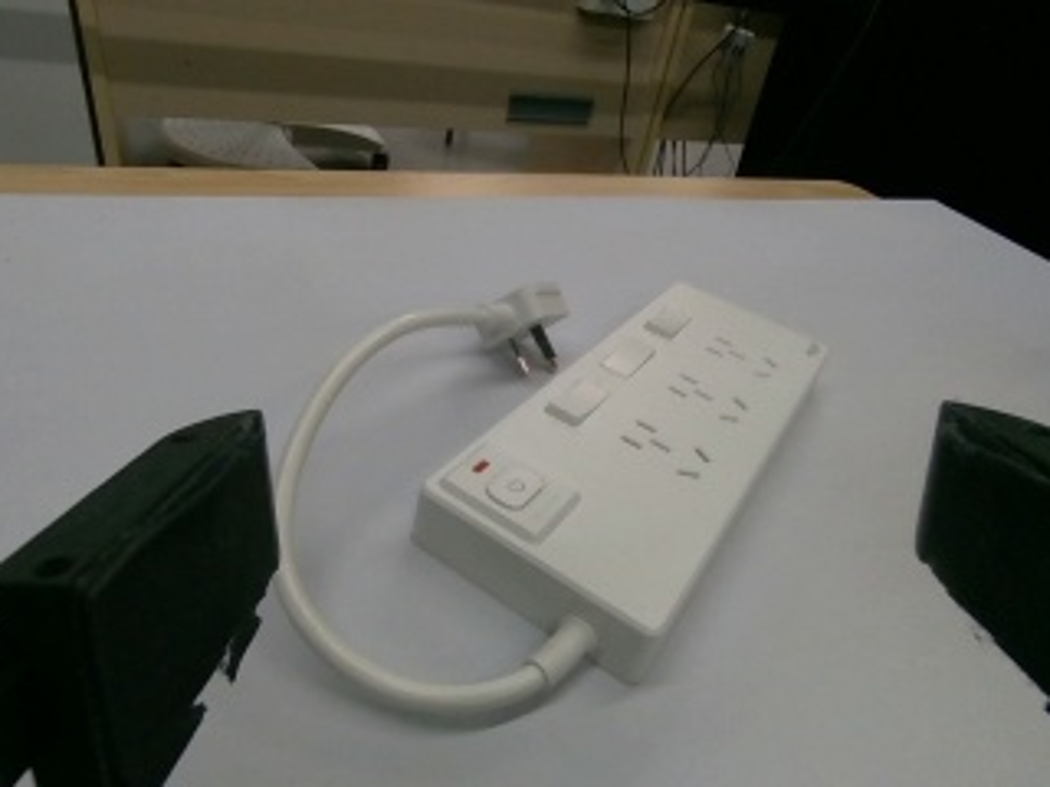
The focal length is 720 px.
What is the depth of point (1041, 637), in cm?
7.4
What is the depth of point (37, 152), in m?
1.195
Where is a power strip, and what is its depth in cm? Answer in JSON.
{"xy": [575, 513], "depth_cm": 22.7}
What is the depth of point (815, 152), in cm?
144.1
